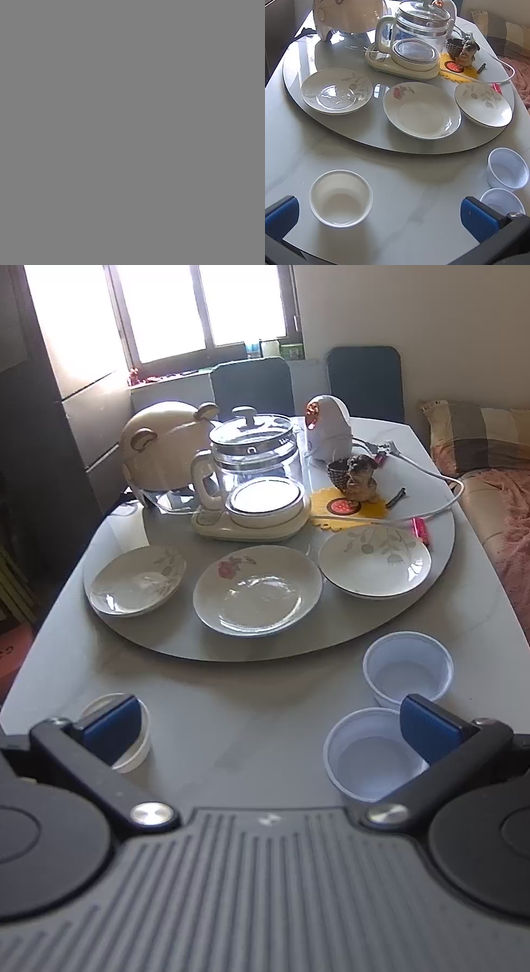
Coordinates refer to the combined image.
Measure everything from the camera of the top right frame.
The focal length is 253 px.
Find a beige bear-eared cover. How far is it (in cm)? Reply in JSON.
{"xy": [349, 11], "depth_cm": 70.5}
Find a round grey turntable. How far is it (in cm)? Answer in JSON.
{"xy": [348, 138], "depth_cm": 60.2}
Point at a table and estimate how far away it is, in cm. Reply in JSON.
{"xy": [414, 231], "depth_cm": 47.5}
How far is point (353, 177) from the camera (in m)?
0.507
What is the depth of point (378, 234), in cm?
46.3
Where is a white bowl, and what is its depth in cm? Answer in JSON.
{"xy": [341, 199], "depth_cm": 50.1}
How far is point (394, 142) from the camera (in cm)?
58.9
